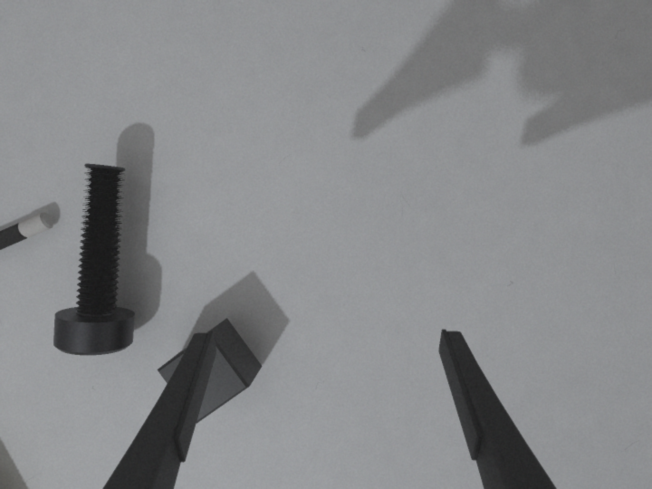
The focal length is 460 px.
Operator: The bolt at (97, 276) is how far from the cube at (225, 369) (cm)? Round it. Return JSON.
Robot: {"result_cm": 7}
Operator: depth of the cube at (225, 369)
I need it in cm. Round it. Return JSON.
Robot: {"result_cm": 18}
Operator: From this vantage point, how far off is the bolt at (97, 276) (cm)? Round it. Return JSON.
Robot: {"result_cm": 19}
Operator: Is pixel (36, 160) less than 9.5 cm away from where the picture was taken? Return JSON.
Robot: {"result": false}
